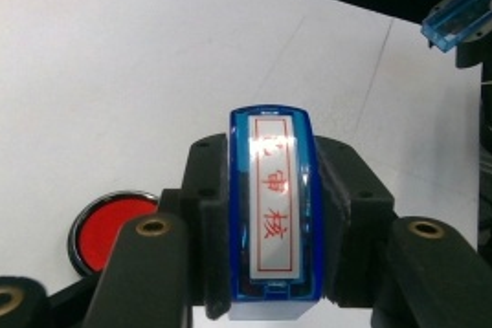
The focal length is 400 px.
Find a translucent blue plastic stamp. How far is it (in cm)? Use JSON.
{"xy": [276, 268], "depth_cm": 9.7}
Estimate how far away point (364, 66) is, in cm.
40.0
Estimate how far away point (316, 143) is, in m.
0.114
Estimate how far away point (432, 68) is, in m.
0.415
